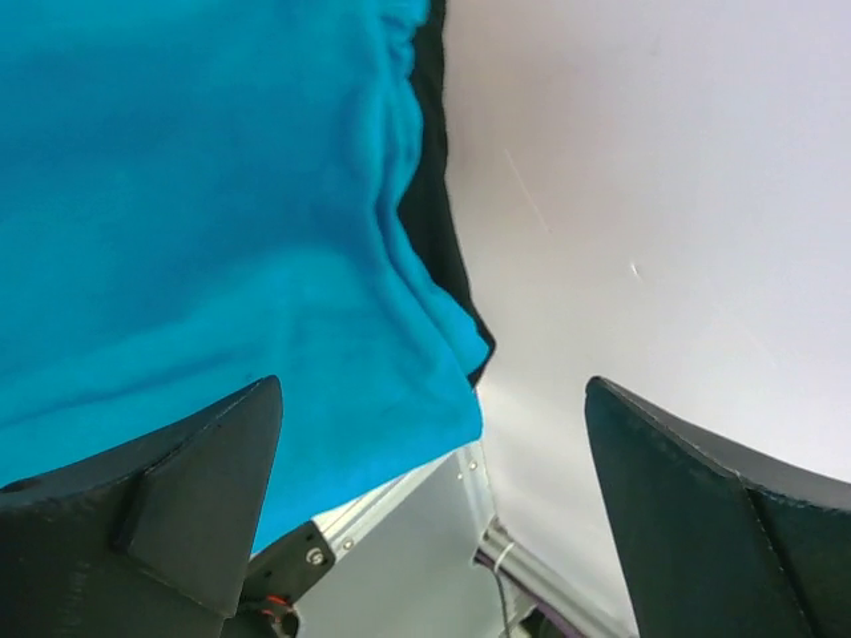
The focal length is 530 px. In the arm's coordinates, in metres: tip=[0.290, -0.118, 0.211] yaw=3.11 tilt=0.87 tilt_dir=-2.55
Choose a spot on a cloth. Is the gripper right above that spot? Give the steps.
Cloth: pixel (208, 156)
Spot straight below the gripper: (247, 290)
Error right in the image ≈ 0.002 m
Error up in the image ≈ 0.054 m
Image right, in the arm's axes = (cos(yaw), sin(yaw)) = (cos(3.11), sin(3.11)) = (-1.000, 0.032)
Image up, in the arm's axes = (-sin(yaw), cos(yaw)) = (-0.032, -1.000)
Move = error right × image right + error up × image up = 0.002 × (-1.000, 0.032) + 0.054 × (-0.032, -1.000) = (-0.004, -0.054) m
Goal = tip + move = (0.290, -0.118) + (-0.004, -0.054) = (0.286, -0.172) m
Length of the move = √((-0.004)² + (-0.054)²) = 0.054 m
Lined up (within 0.02 m)? 0.054 ≥ 0.02, so no
